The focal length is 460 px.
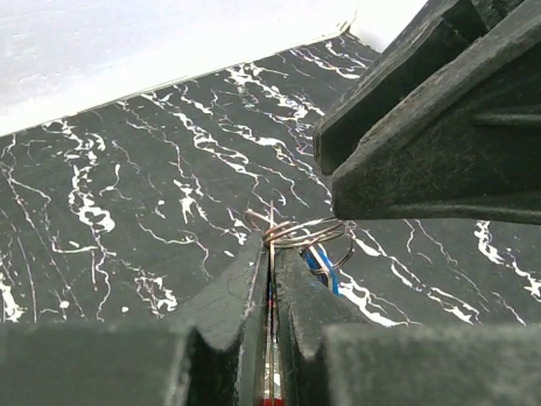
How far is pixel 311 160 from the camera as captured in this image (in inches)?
21.10

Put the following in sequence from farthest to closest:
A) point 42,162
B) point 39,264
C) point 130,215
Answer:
point 42,162
point 130,215
point 39,264

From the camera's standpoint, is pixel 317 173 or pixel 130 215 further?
pixel 317 173

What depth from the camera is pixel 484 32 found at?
0.112m

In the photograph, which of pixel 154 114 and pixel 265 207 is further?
pixel 154 114

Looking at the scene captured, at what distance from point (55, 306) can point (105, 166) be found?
7.01 inches

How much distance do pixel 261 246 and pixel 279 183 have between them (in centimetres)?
37.2

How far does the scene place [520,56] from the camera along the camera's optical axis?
0.085 meters

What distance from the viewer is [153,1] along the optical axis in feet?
1.894

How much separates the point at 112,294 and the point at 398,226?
28.1 centimetres

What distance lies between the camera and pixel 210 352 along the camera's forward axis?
0.134ft

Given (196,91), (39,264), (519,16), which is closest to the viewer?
(519,16)

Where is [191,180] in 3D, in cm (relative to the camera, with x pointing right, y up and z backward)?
(-8.4, 2.5, -49.2)

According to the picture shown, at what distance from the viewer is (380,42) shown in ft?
2.599

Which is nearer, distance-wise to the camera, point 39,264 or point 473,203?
point 473,203

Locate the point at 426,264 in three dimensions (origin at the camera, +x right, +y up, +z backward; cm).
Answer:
(14.8, -5.8, -43.4)

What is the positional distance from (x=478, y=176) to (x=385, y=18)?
78.4 cm

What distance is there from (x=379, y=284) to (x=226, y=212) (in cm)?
16.3

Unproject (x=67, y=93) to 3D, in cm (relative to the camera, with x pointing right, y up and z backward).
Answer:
(-25.3, 13.6, -56.5)

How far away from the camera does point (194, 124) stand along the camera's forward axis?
56.8cm

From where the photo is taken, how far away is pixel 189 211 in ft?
1.507

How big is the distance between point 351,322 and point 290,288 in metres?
0.022

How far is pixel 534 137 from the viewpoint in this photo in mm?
94
